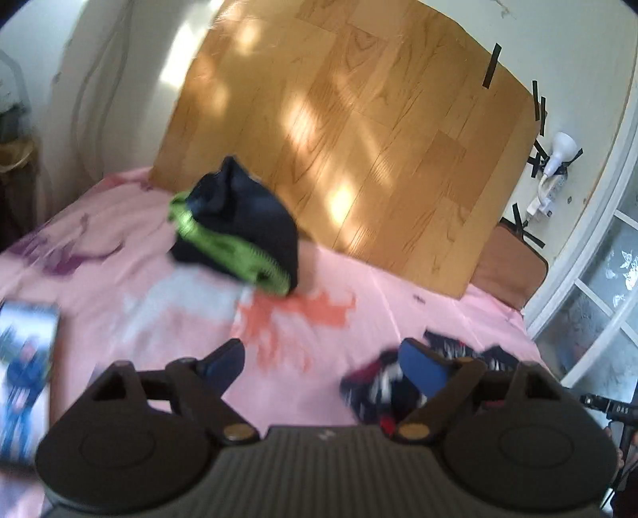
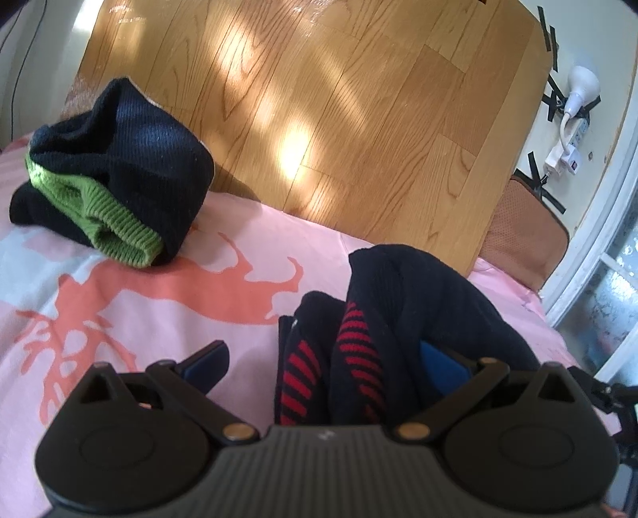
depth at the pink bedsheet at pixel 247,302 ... 21.3 centimeters
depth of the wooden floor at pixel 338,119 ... 38.6 centimeters
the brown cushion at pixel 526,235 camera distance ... 54.1 centimeters
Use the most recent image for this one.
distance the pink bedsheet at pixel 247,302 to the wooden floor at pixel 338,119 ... 30.6 centimeters
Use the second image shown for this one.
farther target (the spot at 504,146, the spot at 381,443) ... the spot at 504,146
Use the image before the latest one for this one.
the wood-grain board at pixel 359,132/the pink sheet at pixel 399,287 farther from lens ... the pink sheet
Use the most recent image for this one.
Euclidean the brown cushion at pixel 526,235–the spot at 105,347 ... 70.8 centimeters
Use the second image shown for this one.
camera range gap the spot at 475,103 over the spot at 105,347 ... 26.7 centimeters
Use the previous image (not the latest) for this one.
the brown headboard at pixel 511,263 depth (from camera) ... 72.3 centimeters
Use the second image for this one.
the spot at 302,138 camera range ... 39.5 centimeters
